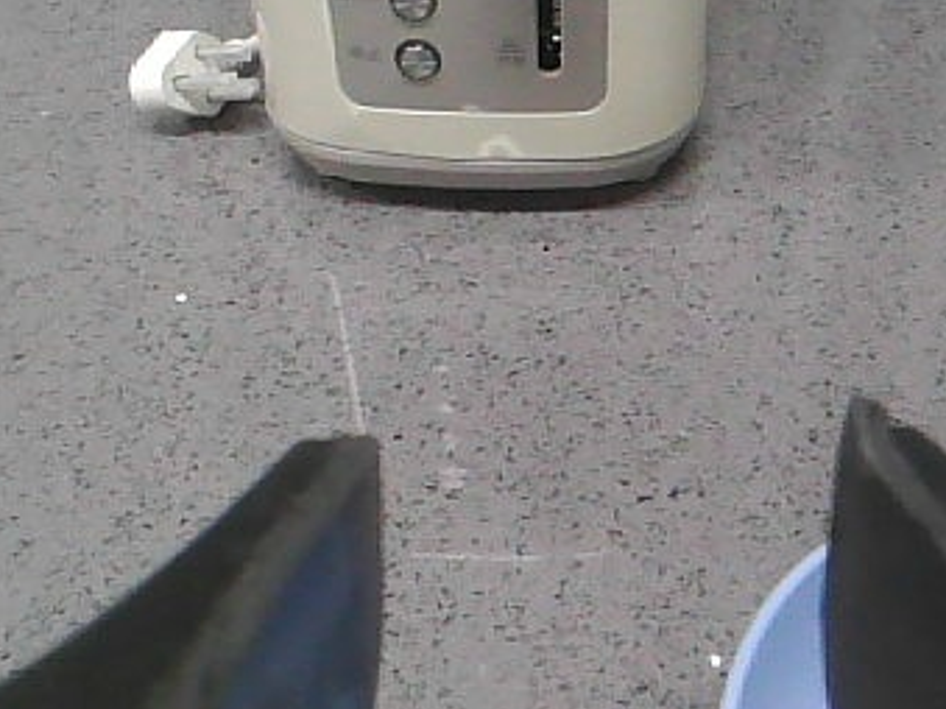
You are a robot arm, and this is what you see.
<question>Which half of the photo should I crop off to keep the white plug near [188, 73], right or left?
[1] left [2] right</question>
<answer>2</answer>
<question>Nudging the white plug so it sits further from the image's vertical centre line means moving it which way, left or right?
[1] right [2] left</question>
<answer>2</answer>
